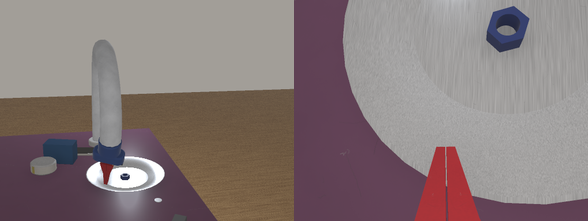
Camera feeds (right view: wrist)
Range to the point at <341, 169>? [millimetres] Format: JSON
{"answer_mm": 153}

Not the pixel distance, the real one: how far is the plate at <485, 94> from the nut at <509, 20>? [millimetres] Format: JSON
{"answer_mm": 58}

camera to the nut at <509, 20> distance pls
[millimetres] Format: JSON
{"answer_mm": 131}

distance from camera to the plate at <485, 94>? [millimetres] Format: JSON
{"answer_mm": 134}

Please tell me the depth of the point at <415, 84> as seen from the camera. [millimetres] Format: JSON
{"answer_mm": 142}

